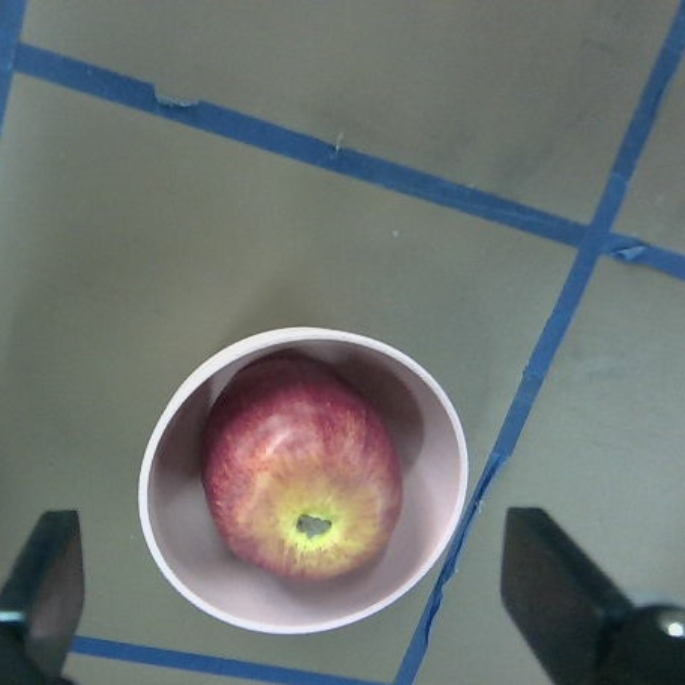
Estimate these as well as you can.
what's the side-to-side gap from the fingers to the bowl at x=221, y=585 2.0 cm to the left.
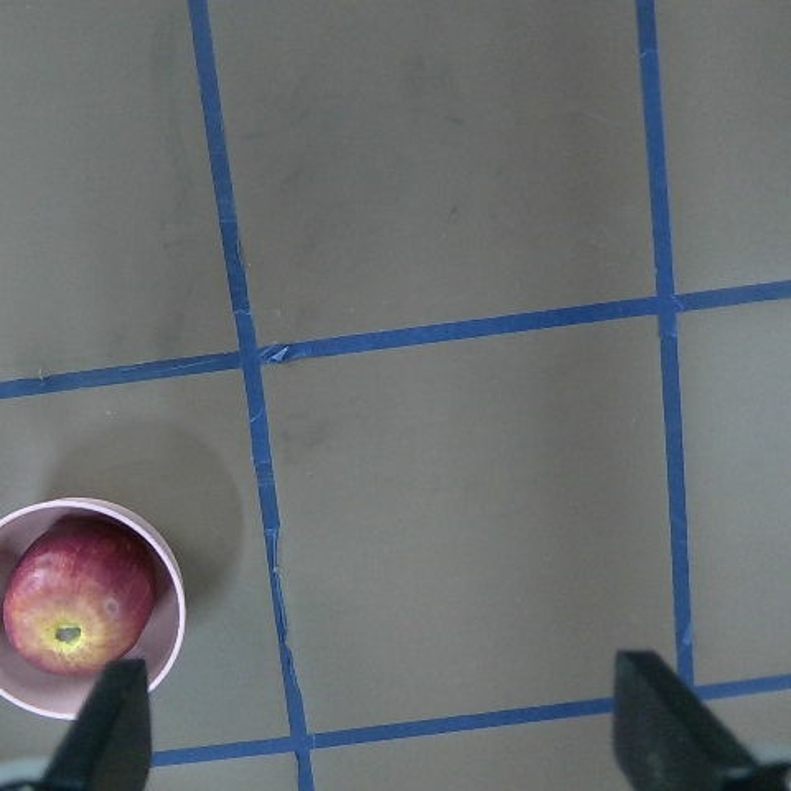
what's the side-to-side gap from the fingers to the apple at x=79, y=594 13.2 cm to the left.
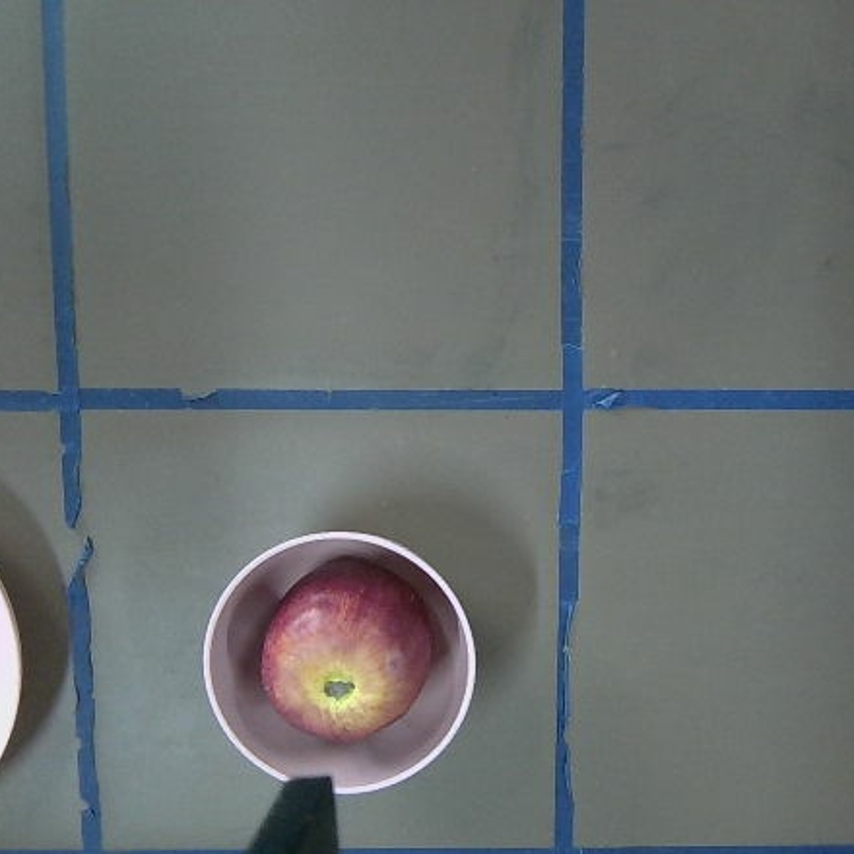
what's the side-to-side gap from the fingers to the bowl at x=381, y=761 8.7 cm to the left.
